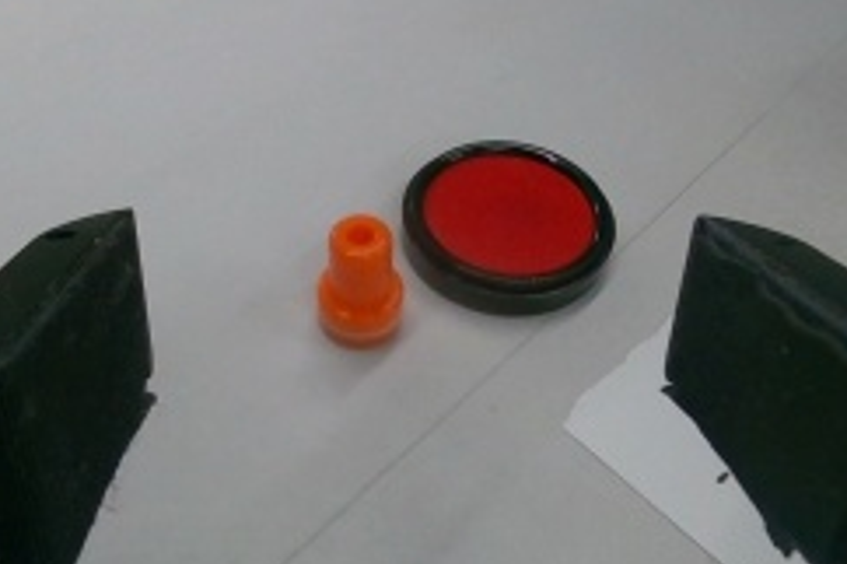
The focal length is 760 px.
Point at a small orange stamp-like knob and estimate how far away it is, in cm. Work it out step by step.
Location: (362, 289)
Edges: (362, 215), (362, 345)
Apparent size = 345 − 215 = 130 px
Real size ≈ 3.8 cm
Distance from the camera = focal length × real size ÷ apparent size = 760 × 3.8 ÷ 130 = 22.2 cm
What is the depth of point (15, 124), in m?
0.286
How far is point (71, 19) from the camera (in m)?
0.328
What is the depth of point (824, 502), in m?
0.082
